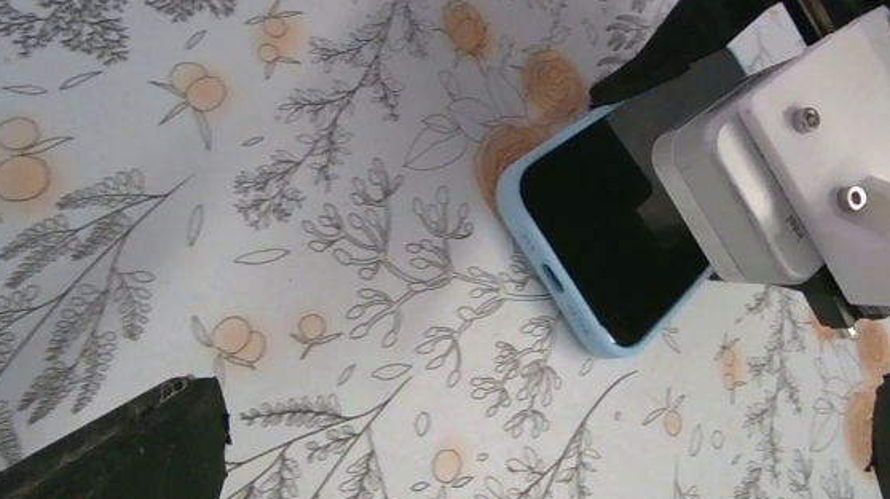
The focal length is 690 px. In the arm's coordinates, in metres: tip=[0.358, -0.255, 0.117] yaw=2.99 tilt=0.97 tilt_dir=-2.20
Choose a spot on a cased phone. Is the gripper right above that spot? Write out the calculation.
Cased phone: at (603, 236)
Going straight down, the gripper lands at: (316, 427)
Error right in the image ≈ 0.087 m
Error up in the image ≈ 0.061 m
Image right, in the arm's axes = (cos(yaw), sin(yaw)) = (cos(2.99), sin(2.99)) = (-0.989, 0.151)
Image up, in the arm's axes = (-sin(yaw), cos(yaw)) = (-0.151, -0.989)
Move = error right * image right + error up * image up = 0.087 * (-0.989, 0.151) + 0.061 * (-0.151, -0.989) = (-0.095, -0.047) m
New position = tip + move = (0.358, -0.255) + (-0.095, -0.047) = (0.263, -0.302) m
Distance to move = sqrt((-0.095)^2 + (-0.047)^2) = 0.106 m
Lined up (within 0.02 m)? 0.106 >= 0.02, so no
